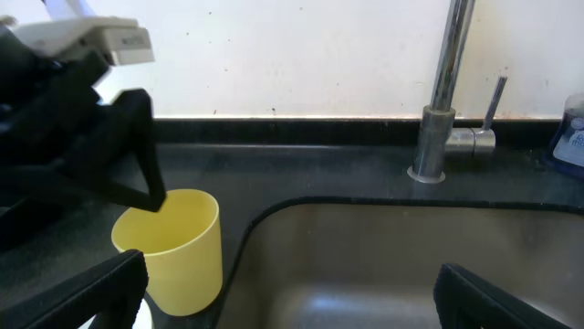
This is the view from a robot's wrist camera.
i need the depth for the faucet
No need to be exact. ~35 centimetres
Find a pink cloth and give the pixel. not found
